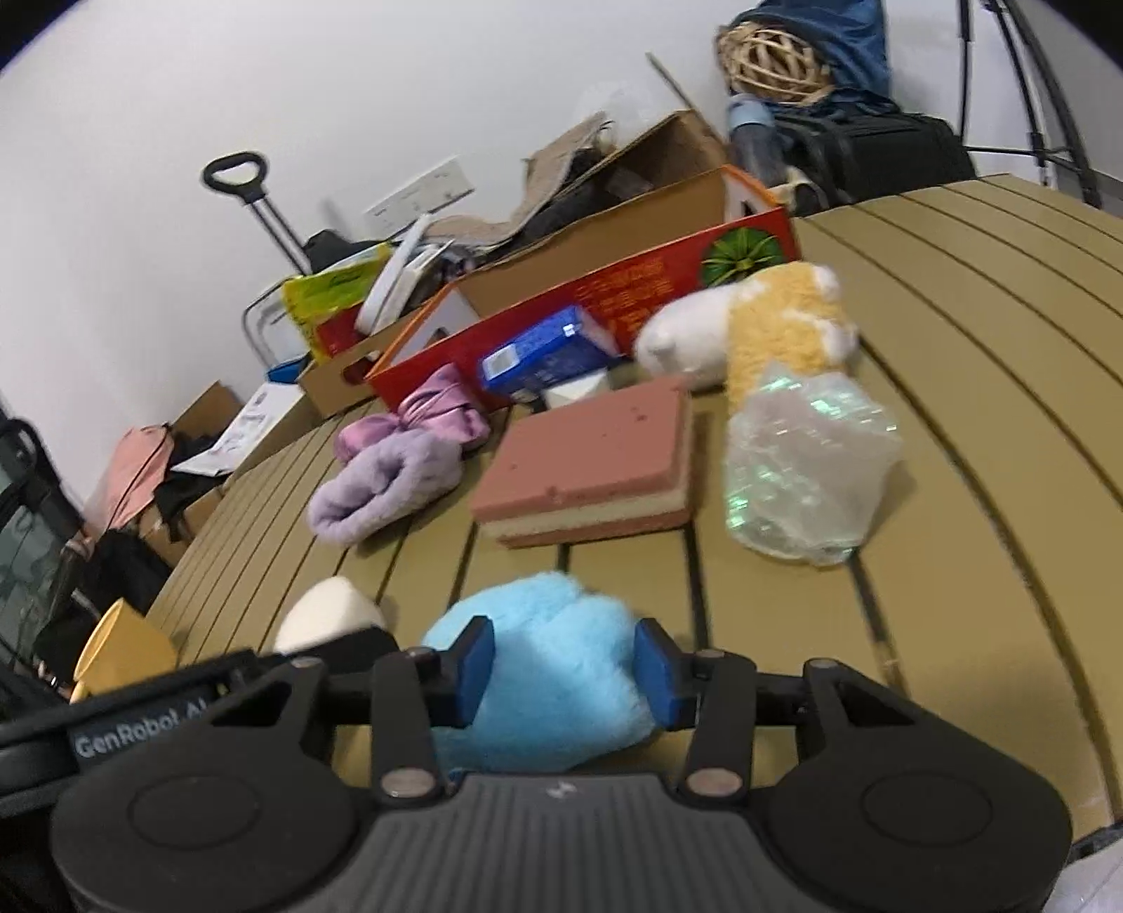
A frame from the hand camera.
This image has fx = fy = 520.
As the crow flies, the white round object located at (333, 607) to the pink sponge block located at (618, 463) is 15 centimeters.
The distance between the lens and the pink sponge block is 22 centimeters.
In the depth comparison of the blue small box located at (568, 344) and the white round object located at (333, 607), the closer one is the white round object.
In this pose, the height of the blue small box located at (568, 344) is 6 centimeters.
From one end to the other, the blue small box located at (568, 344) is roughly 8 centimeters.
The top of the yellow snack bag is 17 centimeters above the table.
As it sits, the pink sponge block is 3 centimeters tall.
